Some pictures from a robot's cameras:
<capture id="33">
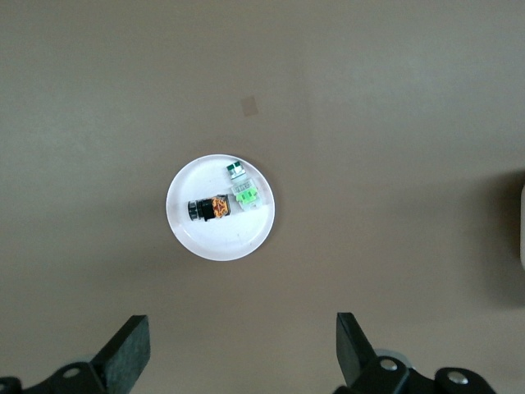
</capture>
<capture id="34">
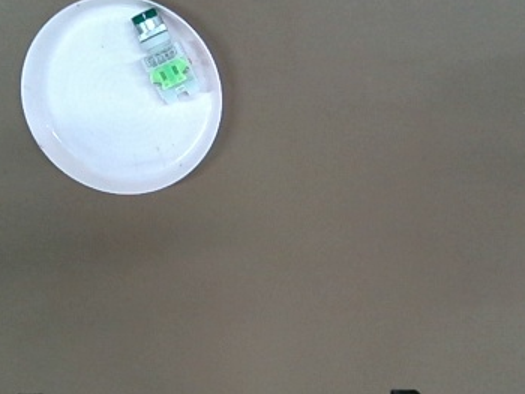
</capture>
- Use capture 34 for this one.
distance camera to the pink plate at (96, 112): 552 mm.
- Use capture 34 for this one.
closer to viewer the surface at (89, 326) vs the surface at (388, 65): The surface at (388, 65).
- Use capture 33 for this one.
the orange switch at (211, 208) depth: 530 mm.
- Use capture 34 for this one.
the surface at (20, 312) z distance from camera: 625 mm.
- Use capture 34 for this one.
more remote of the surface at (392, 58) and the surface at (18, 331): The surface at (18, 331).
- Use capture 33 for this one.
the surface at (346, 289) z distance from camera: 585 mm.
